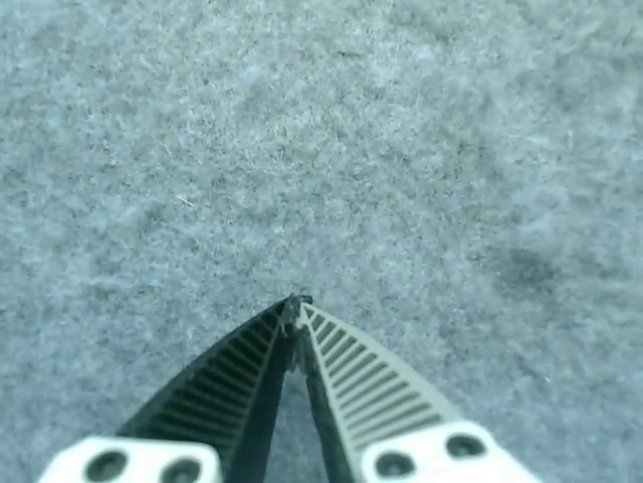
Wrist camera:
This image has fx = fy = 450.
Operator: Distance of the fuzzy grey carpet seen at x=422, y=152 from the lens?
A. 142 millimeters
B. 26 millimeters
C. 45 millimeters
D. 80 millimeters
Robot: A
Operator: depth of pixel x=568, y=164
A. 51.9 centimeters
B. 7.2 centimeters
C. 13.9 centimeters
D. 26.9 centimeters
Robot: C
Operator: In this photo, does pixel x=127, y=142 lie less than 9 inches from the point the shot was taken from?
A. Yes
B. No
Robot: A
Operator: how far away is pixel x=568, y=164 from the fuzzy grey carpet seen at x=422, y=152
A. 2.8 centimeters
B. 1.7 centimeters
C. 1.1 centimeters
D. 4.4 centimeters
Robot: D
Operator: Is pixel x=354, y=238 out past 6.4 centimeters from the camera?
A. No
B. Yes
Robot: B
